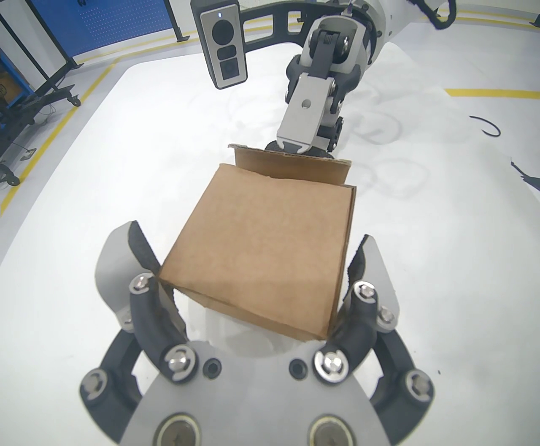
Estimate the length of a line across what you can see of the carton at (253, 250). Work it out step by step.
Real size ≈ 8.5 cm
Endpoints: (178, 237), (344, 266)
Apparent size = sqrt((344 - 178)^2 + (266 - 237)^2) = 169 px
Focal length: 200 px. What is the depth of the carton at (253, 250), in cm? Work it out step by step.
Depth = focal length * real size / apparent size = 200 * 8.5 / 169 = 10.1 cm
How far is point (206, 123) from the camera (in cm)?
29.2
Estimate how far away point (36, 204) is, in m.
0.243
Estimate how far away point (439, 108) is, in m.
0.270
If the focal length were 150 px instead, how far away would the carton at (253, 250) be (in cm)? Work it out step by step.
Depth = focal length * real size / apparent size = 150 * 8.5 / 169 = 7.5 cm
